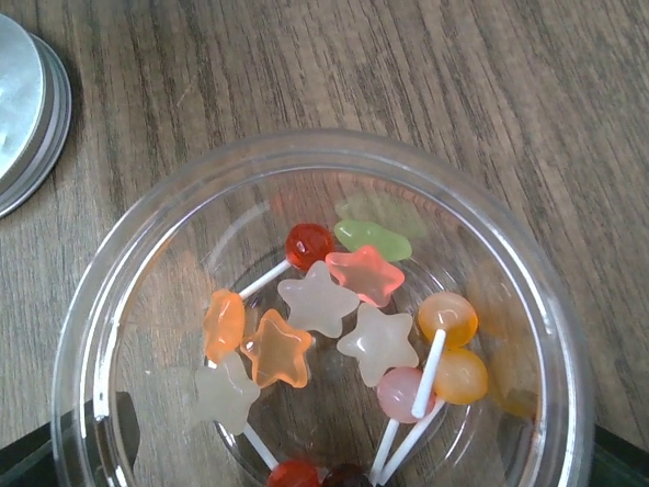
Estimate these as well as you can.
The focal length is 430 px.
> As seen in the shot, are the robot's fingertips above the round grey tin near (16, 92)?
No.
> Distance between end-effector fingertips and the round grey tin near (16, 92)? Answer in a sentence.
The Euclidean distance from the gripper fingertips to the round grey tin is 15 centimetres.
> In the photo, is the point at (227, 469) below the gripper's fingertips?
Yes.
